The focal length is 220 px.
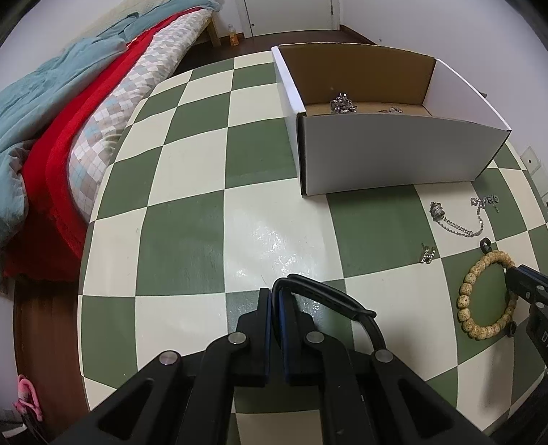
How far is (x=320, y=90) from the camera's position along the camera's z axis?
18.8 cm

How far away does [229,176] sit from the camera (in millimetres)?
172

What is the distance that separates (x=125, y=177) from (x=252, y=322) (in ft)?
0.681

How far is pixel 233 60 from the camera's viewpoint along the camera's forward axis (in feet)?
0.968

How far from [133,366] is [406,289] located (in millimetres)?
195

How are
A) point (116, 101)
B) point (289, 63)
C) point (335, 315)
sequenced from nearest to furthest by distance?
point (335, 315) < point (289, 63) < point (116, 101)

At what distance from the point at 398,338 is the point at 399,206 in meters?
0.091

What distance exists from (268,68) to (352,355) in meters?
0.330

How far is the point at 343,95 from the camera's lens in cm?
18.9

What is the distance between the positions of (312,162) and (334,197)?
0.037 m

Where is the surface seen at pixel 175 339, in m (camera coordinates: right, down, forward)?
(-0.064, 0.075, 0.119)

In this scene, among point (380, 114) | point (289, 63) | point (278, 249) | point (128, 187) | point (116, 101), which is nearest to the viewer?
point (380, 114)

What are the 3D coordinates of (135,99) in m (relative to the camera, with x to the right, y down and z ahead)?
(-0.272, -0.251, 0.329)

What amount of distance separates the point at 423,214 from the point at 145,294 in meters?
0.211

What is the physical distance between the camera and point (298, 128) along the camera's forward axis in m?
0.103

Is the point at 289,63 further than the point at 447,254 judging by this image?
Yes

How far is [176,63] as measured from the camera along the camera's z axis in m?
0.489

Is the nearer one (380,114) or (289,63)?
(380,114)

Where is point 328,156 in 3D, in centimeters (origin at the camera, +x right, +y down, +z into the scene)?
(3.2, -3.8, 12.2)

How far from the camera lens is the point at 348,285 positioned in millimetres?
124

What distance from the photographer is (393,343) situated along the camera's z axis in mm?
103

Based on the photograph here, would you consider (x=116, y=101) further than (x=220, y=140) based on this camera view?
Yes

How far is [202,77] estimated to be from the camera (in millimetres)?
277
